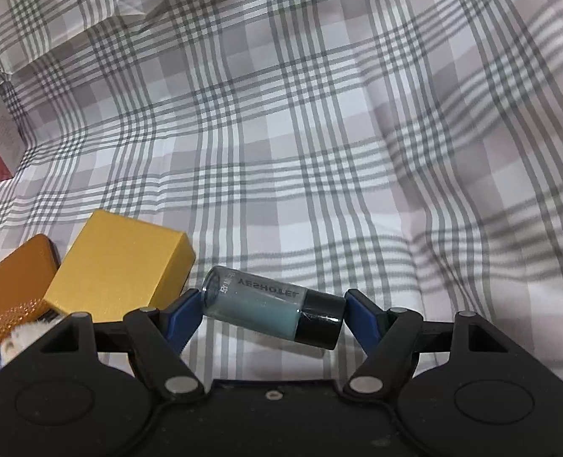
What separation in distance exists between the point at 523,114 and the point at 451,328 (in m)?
0.135

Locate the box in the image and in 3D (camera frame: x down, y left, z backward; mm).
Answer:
[120,269], at (27, 103, -184)

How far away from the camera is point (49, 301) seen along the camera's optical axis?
0.167 metres

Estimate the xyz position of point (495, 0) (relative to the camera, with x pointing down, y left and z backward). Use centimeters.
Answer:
(-15.8, -15.1, -13.7)

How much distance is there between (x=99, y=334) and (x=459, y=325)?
0.105 meters

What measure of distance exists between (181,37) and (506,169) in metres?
0.298

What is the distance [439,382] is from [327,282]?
152 mm

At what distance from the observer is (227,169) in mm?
276

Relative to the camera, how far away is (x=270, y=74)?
280mm

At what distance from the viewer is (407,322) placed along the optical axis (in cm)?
8.6

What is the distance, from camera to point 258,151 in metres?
0.288

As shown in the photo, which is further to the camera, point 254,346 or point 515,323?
point 254,346

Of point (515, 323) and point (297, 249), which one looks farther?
point (297, 249)

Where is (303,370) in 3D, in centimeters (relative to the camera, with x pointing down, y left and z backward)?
(8.3, -1.3, -17.2)

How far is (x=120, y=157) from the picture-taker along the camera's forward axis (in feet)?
0.959

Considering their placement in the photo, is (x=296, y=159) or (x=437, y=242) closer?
(x=437, y=242)

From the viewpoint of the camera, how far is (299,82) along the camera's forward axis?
27.9cm

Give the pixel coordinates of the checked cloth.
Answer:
(310, 130)

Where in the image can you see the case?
(2,290)

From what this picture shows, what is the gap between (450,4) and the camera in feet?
0.606
